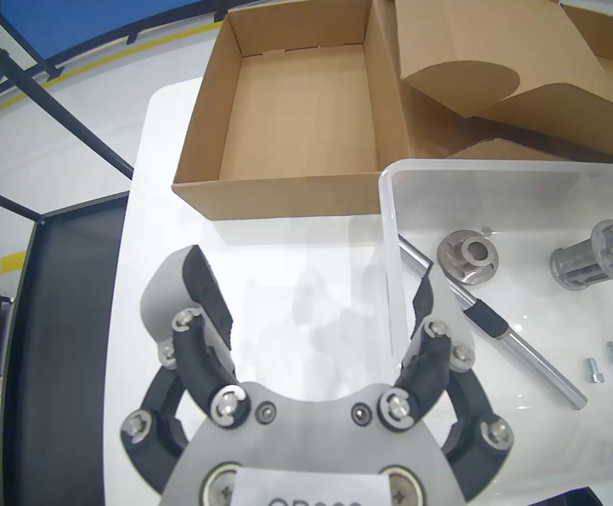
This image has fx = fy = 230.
(1) Taking the long steel rod at (498, 327) as the reference, how far behind it is point (300, 129) in depth (m)? Roughly is fine. Reply in plain English.
Solution: Close to 0.12 meters.
(2) Taking point (410, 196) as the reference, how far behind it is point (296, 279) in depth (m)? Roughly is fine. Reply in plain English.
Solution: Close to 0.07 meters.
(3) Taking the flanged hub at (469, 255) as the reference, how far behind it is point (234, 304) in depth (m)? Roughly is fine. Reply in plain English.
Solution: Close to 0.05 meters.
